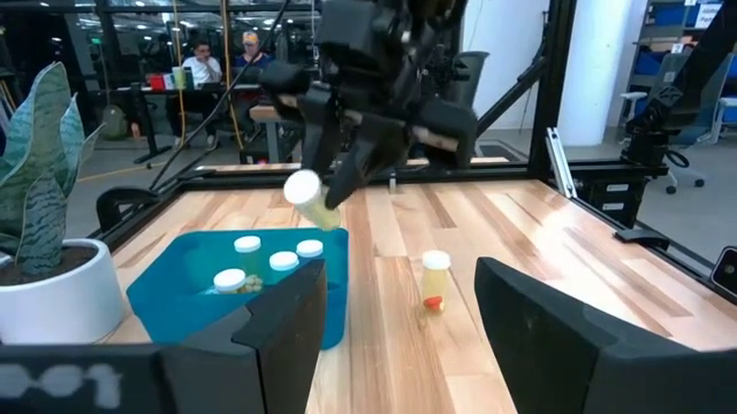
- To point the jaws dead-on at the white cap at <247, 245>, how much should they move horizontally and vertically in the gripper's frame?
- 14.0 centimeters left, 11.2 centimeters down
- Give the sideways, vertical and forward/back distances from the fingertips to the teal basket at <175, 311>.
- 17.2 centimeters left, 12.8 centimeters down, 16.1 centimeters forward
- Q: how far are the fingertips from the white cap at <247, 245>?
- 31.0 centimeters
